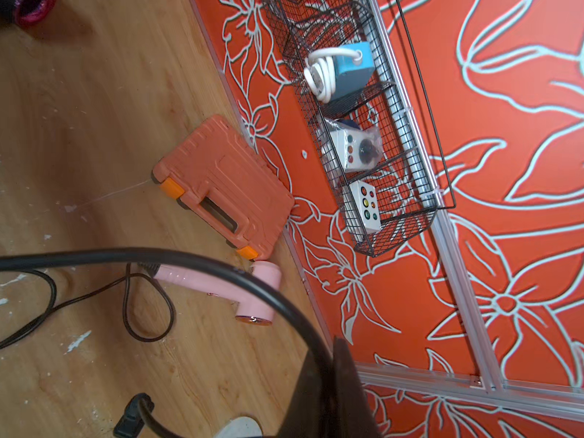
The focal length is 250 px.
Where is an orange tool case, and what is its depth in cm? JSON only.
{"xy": [212, 174], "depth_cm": 48.5}
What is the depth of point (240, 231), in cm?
50.6
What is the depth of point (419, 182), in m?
0.497
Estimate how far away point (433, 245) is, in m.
0.523
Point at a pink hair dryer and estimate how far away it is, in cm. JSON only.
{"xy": [254, 312], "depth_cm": 47.6}
